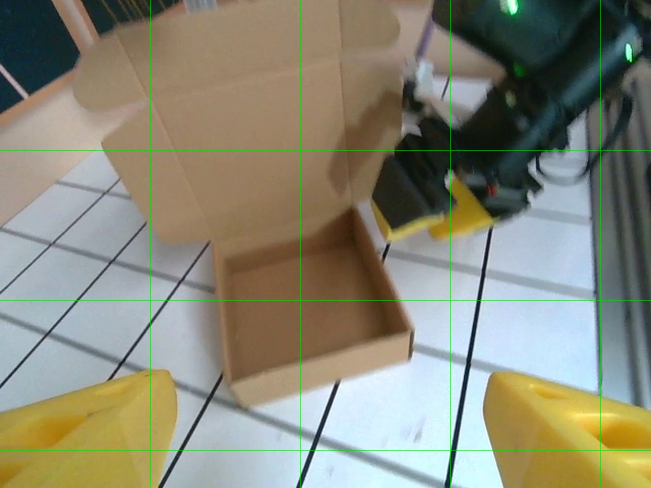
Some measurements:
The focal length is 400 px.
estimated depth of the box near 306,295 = 403 millimeters
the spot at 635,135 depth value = 504 millimeters
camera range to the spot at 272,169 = 354 millimeters
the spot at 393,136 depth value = 359 millimeters
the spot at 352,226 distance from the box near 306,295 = 88 millimeters
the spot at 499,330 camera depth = 354 millimeters
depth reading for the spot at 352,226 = 426 millimeters
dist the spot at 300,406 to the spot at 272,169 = 202 millimeters
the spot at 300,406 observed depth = 331 millimeters
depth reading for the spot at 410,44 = 683 millimeters
